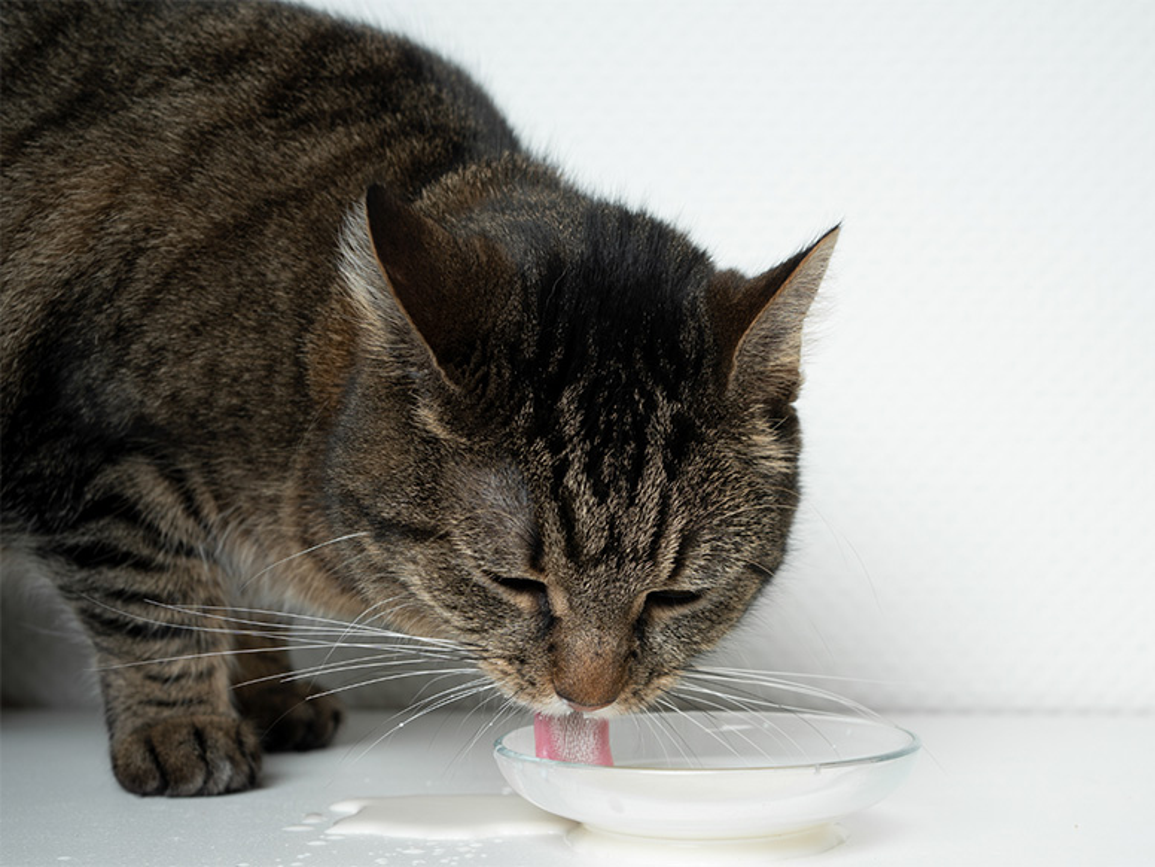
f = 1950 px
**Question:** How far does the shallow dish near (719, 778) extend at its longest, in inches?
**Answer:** Around 4.3 in long.

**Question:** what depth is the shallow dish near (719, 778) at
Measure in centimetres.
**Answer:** It's about 52.2 cm away.

